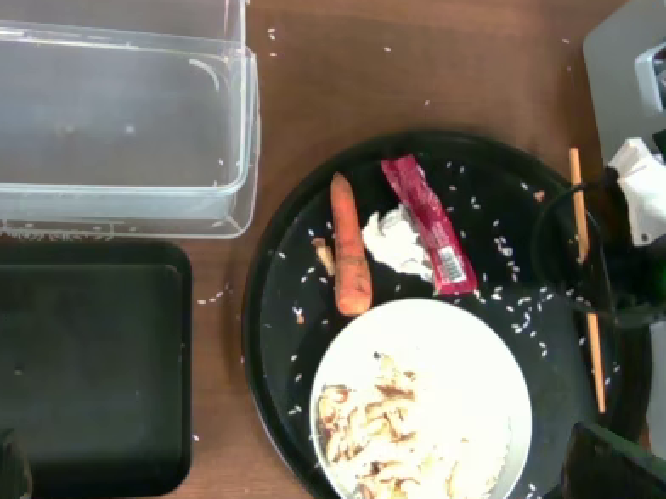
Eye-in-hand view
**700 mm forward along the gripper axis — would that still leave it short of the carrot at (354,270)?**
no

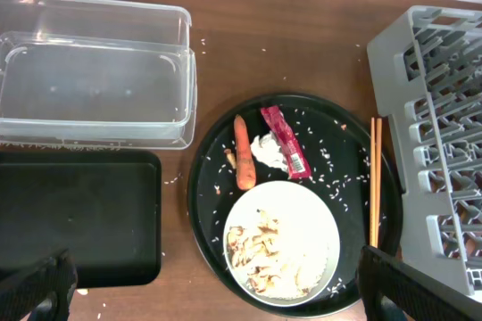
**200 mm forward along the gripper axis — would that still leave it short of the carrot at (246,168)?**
yes

